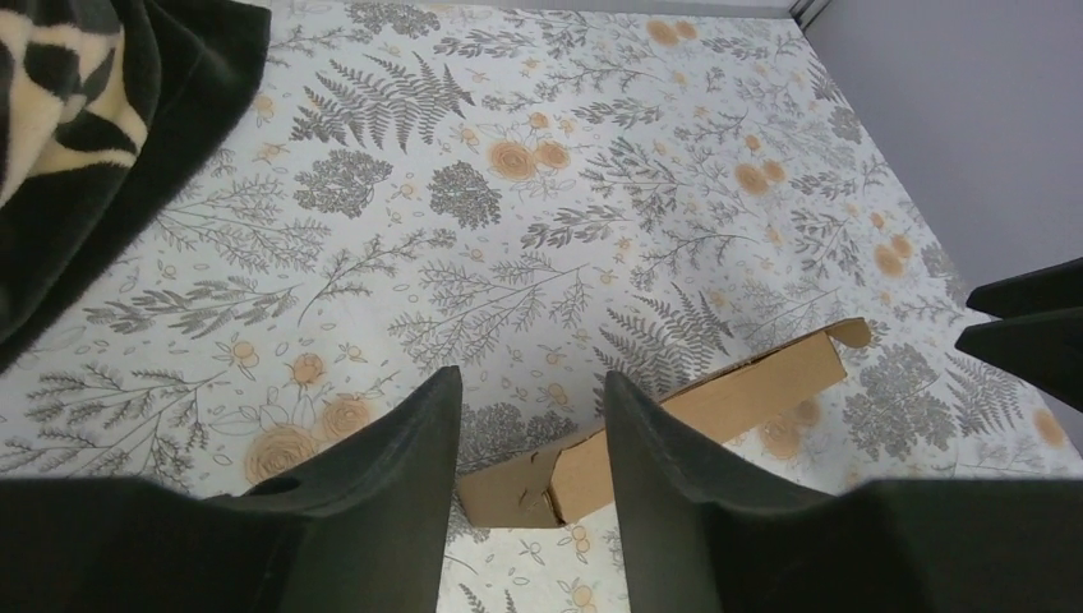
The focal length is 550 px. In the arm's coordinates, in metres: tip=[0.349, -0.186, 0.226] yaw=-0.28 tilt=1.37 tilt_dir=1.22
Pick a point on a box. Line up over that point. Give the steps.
Box: pixel (547, 488)
Spot straight below the gripper: (416, 501)
Gap right in the image: about 0.035 m
Gap up in the image: about -0.012 m, ignoring height (the point only appears above the landing spot because of the viewpoint)
Image right, in the arm's axes = (cos(yaw), sin(yaw)) = (cos(-0.28), sin(-0.28)) = (0.961, -0.276)
Image up, in the arm's axes = (-sin(yaw), cos(yaw)) = (0.276, 0.961)
Move = gap right * image right + gap up * image up = 0.035 * (0.961, -0.276) + (-0.012) * (0.276, 0.961) = (0.030, -0.021) m
Target = tip + move = (0.349, -0.186) + (0.030, -0.021) = (0.379, -0.207) m
Distance to move = sqrt(0.030^2 + (-0.021)^2) = 0.037 m
Lined up before moving (within 0.02 m)? 0.037 >= 0.02, so no
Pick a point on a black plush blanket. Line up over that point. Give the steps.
Black plush blanket: pixel (129, 73)
Spot straight below the gripper: (416, 501)
Gap right in the image: about -0.216 m
Gap up in the image: about 0.244 m
Image right, in the arm's axes = (cos(yaw), sin(yaw)) = (cos(-0.28), sin(-0.28)) = (0.961, -0.276)
Image up, in the arm's axes = (-sin(yaw), cos(yaw)) = (0.276, 0.961)
Move = gap right * image right + gap up * image up = -0.216 * (0.961, -0.276) + 0.244 * (0.276, 0.961) = (-0.140, 0.294) m
Target = tip + move = (0.349, -0.186) + (-0.140, 0.294) = (0.209, 0.108) m
Distance to move = sqrt((-0.140)^2 + 0.294^2) = 0.326 m
Lined up before moving (within 0.02 m)? 0.326 >= 0.02, so no
